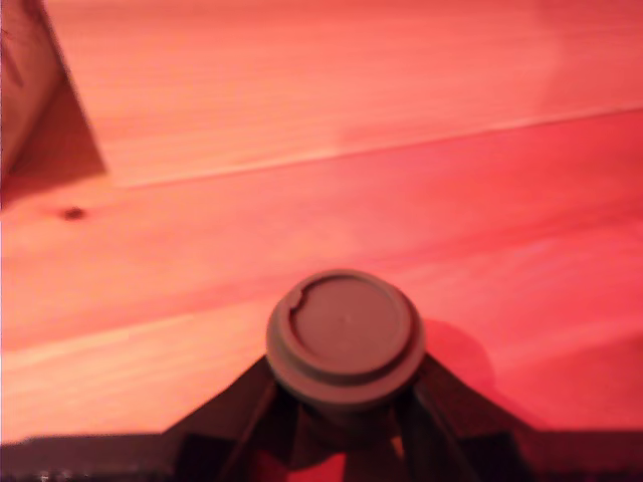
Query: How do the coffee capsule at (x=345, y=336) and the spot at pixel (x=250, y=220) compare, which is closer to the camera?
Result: the coffee capsule at (x=345, y=336)
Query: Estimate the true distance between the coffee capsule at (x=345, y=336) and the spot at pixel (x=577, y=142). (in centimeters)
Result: 19.7 cm
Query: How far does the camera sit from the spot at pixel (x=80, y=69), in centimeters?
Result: 16.6 cm
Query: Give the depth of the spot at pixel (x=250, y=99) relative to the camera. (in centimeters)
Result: 19.3 cm
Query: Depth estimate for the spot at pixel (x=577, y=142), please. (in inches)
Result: 9.0 in
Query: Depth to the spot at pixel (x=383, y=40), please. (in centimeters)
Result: 19.0 cm
